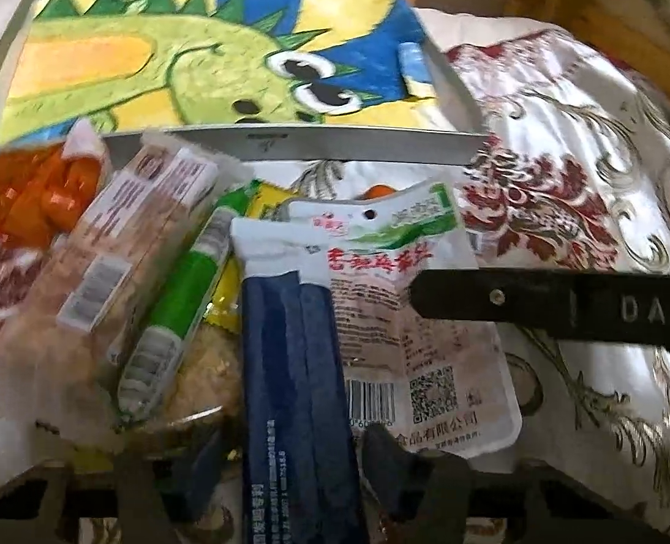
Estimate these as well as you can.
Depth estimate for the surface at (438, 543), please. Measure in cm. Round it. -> 6 centimeters.
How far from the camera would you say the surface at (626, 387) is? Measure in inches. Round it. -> 9 inches.
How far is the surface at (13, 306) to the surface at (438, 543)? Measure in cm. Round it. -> 19 centimeters.
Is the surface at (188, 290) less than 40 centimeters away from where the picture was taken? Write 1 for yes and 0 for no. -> 1
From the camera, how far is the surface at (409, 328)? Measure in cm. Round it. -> 19 centimeters.
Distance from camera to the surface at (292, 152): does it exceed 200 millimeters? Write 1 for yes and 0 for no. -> 1
